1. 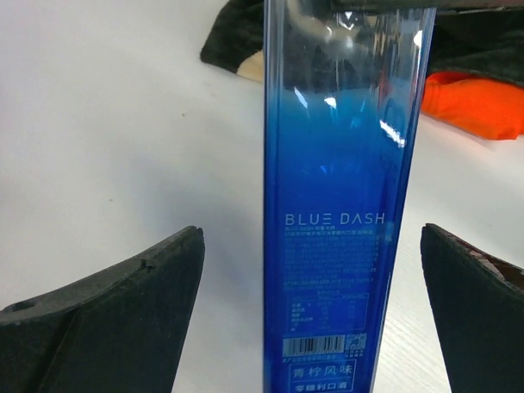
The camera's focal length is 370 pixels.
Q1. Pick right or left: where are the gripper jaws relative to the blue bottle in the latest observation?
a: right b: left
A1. b

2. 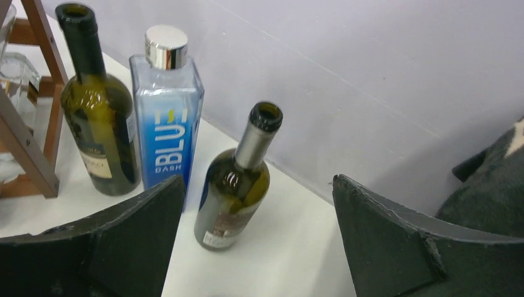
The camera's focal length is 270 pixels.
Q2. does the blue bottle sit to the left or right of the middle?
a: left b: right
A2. a

